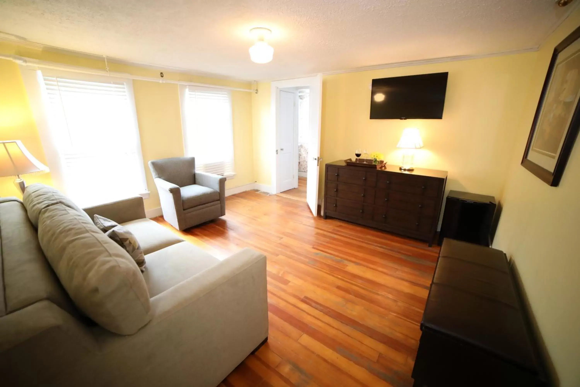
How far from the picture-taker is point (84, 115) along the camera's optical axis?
2.84m

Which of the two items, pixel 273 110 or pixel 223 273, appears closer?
pixel 223 273

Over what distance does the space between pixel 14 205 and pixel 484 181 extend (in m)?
4.41

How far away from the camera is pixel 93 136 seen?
9.67ft

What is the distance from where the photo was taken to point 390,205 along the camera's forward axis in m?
3.09

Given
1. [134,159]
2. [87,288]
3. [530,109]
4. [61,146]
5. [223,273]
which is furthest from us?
[134,159]

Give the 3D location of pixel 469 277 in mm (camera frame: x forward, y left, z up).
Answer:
(1469, -1125, -525)

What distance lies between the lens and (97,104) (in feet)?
9.55

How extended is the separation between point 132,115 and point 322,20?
2.81m

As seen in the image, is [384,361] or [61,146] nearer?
[384,361]

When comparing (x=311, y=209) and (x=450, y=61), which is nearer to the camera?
(x=450, y=61)

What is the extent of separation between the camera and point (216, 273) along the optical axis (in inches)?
48.1

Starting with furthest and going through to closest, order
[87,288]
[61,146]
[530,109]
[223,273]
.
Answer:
[61,146] → [530,109] → [223,273] → [87,288]

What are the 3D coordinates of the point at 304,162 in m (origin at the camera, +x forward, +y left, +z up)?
(6.50, -0.42, 0.87)

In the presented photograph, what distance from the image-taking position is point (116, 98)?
10.0ft

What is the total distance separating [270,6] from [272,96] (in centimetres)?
300

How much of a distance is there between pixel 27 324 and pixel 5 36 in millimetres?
2937

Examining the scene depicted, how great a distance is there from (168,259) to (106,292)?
988 mm

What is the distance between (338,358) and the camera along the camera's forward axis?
1.53 meters

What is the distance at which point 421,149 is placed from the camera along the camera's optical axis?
125 inches

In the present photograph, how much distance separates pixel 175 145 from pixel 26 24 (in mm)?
2026

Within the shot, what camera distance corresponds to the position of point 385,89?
318 centimetres

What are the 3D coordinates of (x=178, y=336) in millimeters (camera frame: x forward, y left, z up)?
(1031, 491, -629)
